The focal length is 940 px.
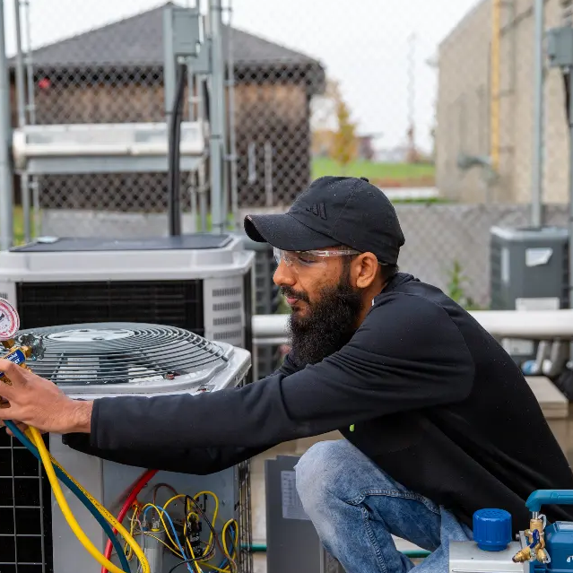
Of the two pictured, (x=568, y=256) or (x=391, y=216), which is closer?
(x=391, y=216)

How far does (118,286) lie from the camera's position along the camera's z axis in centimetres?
346

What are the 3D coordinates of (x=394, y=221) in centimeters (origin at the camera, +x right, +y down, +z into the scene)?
(26, -15, 227)

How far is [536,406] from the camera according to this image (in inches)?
88.5

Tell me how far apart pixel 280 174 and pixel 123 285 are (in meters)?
11.0

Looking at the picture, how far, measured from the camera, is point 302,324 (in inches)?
90.7

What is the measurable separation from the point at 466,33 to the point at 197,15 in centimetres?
1146

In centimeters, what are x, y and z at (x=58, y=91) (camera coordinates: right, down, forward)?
(-371, -318, 1538)

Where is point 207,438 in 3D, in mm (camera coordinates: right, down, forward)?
(-169, 324, 2016)

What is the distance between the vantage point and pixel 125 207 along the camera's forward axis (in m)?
14.2

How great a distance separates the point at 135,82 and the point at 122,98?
1.65 metres

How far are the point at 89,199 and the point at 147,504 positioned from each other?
44.4 ft

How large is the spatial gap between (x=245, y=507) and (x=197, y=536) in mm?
472

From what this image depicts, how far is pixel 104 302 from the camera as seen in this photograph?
11.4 feet

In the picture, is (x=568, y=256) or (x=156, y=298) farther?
(x=568, y=256)

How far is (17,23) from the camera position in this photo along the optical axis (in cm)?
564

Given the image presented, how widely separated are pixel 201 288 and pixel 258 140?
11610 millimetres

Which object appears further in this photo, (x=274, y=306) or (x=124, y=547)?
(x=274, y=306)

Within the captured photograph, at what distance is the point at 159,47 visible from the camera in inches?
630

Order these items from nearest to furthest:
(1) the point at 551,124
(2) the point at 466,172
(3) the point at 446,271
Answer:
(3) the point at 446,271, (1) the point at 551,124, (2) the point at 466,172

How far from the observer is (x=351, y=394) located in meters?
2.03

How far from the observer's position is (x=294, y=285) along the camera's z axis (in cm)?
228

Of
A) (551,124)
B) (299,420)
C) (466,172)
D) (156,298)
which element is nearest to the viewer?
(299,420)
